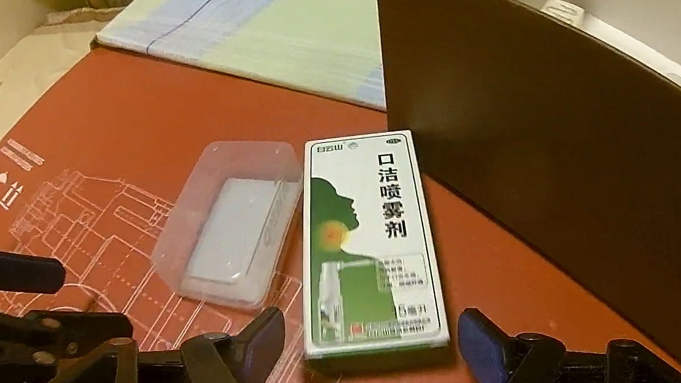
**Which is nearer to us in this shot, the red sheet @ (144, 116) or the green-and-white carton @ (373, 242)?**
The green-and-white carton

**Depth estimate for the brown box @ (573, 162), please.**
About 147 millimetres

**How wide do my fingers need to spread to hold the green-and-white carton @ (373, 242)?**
About 54 millimetres

